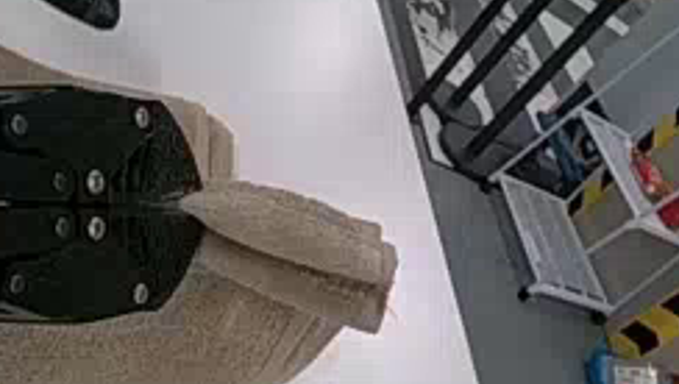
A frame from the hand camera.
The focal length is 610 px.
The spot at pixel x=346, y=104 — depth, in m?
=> 0.63 m from the camera.
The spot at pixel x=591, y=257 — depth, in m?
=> 2.27 m from the camera.
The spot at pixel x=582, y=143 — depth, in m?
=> 2.58 m from the camera.
